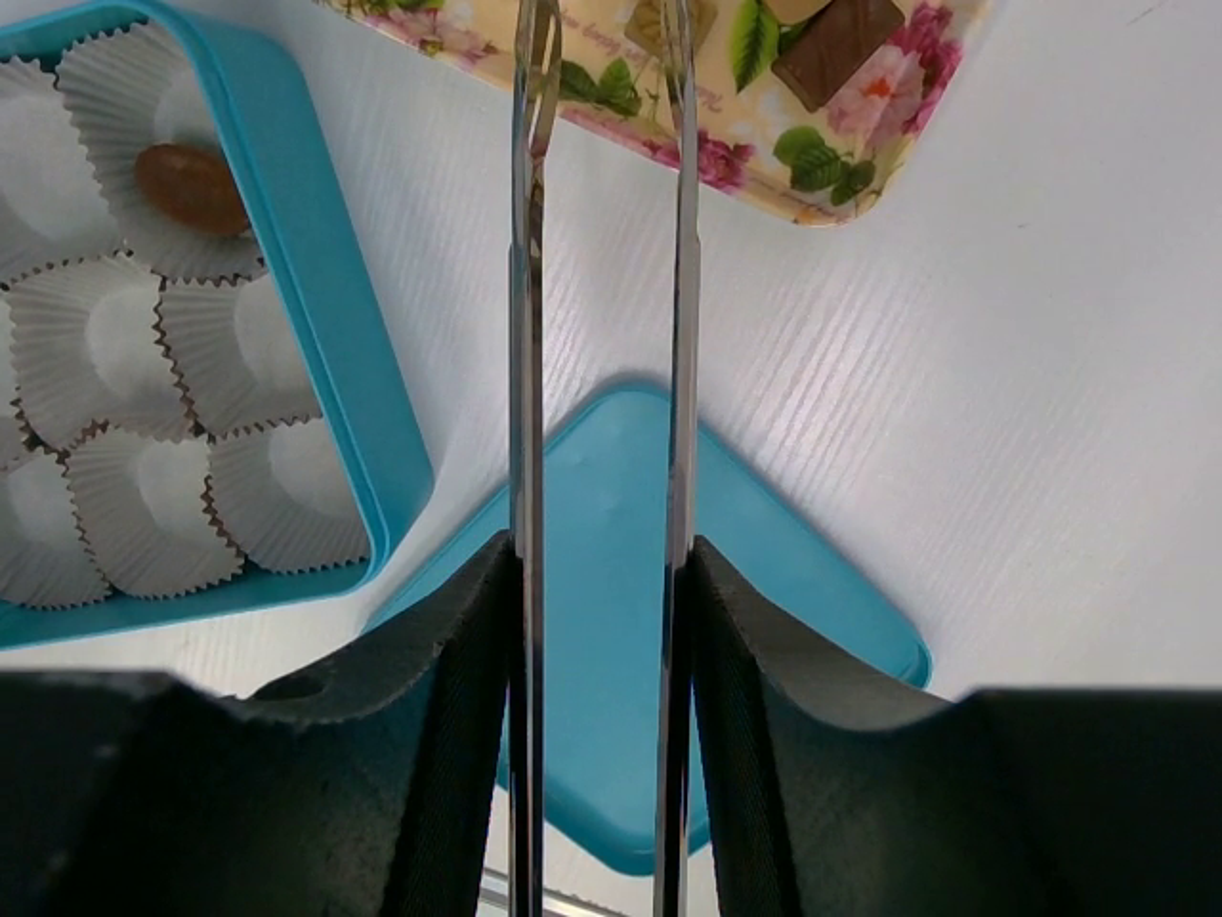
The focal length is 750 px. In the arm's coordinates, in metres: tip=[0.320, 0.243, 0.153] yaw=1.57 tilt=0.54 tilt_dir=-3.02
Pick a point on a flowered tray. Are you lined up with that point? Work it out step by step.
Flowered tray: at (821, 167)
Where the gripper would land: (632, 387)
Error right in the image ≈ 0.061 m
Error up in the image ≈ 0.076 m
Image right, in the arm's axes = (cos(yaw), sin(yaw)) = (cos(1.57), sin(1.57)) = (0.001, 1.000)
Image up, in the arm's axes = (-sin(yaw), cos(yaw)) = (-1.000, 0.001)
Move = error right · image right + error up · image up = 0.061 · (0.001, 1.000) + 0.076 · (-1.000, 0.001) = (-0.076, 0.061) m
Target = tip + move = (0.320, 0.243) + (-0.076, 0.061) = (0.244, 0.304) m
Length of the move = √((-0.076)² + 0.061²) = 0.097 m
Lined up (within 0.02 m)? 0.097 ≥ 0.02, so no
